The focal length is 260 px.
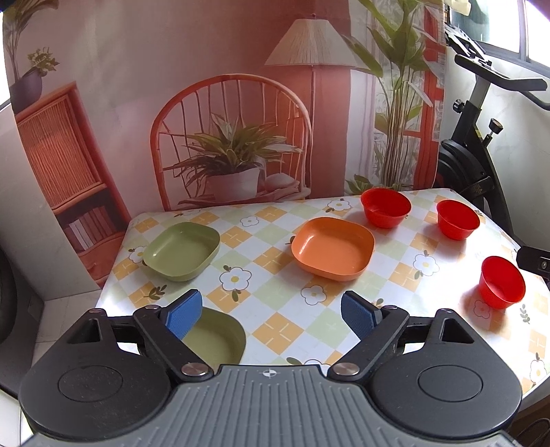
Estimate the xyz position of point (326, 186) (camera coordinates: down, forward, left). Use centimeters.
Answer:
(-14.3, 78.4, -17.7)

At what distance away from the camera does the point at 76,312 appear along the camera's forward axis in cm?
100.3

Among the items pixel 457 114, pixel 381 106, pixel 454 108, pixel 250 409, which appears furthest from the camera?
pixel 457 114

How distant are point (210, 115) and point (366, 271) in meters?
0.483

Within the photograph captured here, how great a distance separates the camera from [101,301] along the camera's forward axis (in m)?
0.437

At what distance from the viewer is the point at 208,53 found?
45.4 cm

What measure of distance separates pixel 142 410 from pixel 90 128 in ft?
2.179

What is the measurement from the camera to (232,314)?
409mm

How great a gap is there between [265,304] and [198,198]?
0.401m

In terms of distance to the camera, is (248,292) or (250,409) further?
(248,292)

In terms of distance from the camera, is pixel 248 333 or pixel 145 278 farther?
pixel 145 278

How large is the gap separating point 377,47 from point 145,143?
2.191 feet

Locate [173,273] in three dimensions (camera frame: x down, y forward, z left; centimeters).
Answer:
(8.2, 47.9, 19.0)

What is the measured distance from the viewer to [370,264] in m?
0.468

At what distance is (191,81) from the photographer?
19.04 inches

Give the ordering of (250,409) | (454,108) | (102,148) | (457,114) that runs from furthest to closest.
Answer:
(457,114) → (454,108) → (102,148) → (250,409)

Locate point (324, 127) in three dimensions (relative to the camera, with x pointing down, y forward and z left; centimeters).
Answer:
(-28.6, 65.1, -14.9)

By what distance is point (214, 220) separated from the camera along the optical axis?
2.028 ft

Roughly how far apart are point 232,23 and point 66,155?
519mm

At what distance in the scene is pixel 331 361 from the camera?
33.1 centimetres

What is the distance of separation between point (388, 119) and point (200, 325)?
0.746 metres

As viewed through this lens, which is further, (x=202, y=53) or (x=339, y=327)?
(x=202, y=53)

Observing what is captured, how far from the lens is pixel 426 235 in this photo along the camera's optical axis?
0.512m
